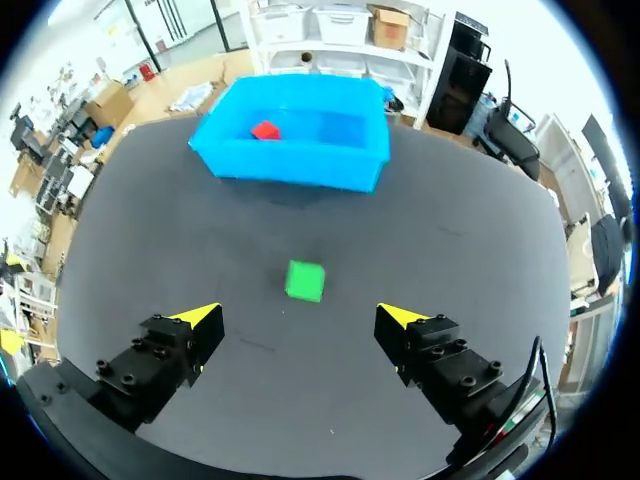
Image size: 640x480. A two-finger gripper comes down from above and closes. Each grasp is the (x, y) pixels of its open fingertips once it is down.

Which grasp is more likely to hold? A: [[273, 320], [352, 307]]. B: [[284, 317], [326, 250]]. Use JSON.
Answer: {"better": "B", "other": "slips"}

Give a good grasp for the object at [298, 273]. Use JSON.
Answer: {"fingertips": [[280, 277], [334, 289]]}

